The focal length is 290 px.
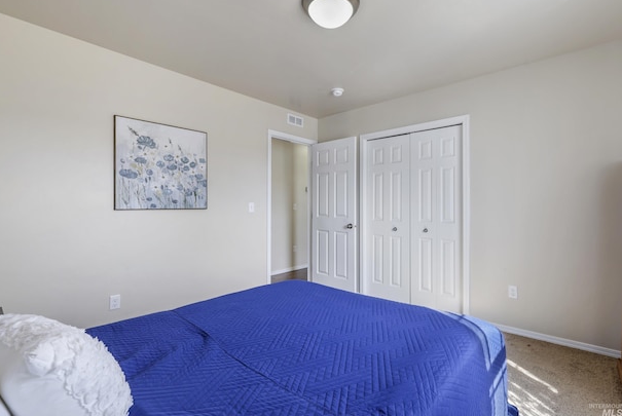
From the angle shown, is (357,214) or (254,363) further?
(357,214)

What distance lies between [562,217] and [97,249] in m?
3.88

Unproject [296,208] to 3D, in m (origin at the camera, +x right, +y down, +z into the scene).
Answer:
(-0.27, 0.00, 5.48)

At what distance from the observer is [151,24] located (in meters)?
2.10

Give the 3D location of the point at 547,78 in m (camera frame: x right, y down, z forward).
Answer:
(2.06, -1.13, 2.58)

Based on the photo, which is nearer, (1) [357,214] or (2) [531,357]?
(2) [531,357]

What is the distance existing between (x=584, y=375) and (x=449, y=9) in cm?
265

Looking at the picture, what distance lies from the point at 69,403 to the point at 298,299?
4.19 ft

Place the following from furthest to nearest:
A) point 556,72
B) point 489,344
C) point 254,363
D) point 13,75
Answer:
point 556,72, point 13,75, point 489,344, point 254,363

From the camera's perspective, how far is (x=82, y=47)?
7.55ft

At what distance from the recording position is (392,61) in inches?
103

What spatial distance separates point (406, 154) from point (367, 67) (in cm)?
112

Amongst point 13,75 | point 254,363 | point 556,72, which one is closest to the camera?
point 254,363

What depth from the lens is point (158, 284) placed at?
8.94 feet

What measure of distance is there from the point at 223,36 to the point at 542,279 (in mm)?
3358

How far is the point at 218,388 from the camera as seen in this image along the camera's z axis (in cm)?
92

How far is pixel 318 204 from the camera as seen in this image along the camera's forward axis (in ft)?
13.8

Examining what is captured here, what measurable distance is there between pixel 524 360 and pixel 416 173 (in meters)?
1.93

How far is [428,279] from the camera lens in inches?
126

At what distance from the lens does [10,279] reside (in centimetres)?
200

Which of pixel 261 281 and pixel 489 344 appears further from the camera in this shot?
pixel 261 281

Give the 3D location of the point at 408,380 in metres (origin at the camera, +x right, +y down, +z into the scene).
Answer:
(0.31, 0.55, 0.93)

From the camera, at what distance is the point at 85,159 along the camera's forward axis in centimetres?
232
